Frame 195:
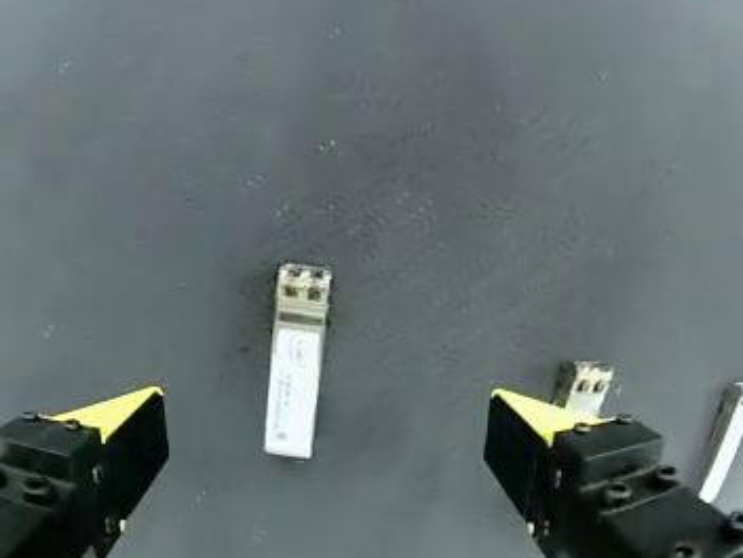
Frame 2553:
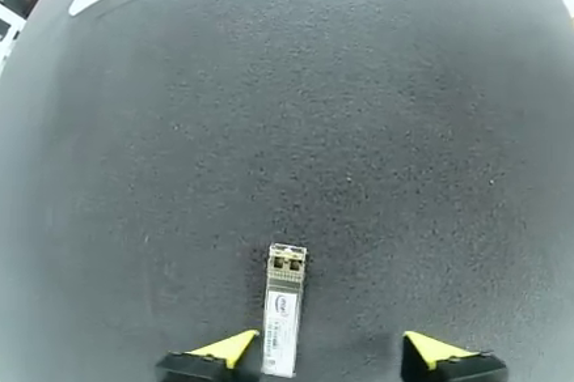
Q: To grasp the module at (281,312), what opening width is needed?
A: 1.5 cm
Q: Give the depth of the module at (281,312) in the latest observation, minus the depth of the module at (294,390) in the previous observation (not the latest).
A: -2.0 cm
